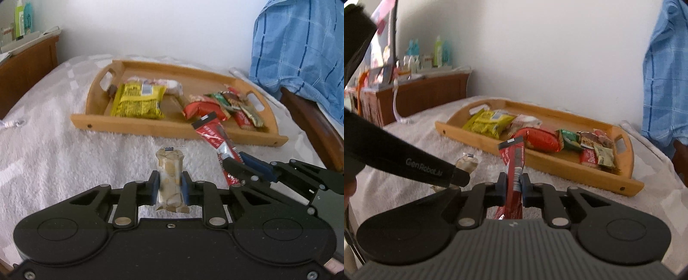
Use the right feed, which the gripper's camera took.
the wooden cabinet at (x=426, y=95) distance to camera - 570 mm.
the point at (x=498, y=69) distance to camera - 742 mm.
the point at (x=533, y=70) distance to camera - 671 mm.
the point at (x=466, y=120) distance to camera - 343 mm.
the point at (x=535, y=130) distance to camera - 254 mm.
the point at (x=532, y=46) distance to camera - 630 mm.
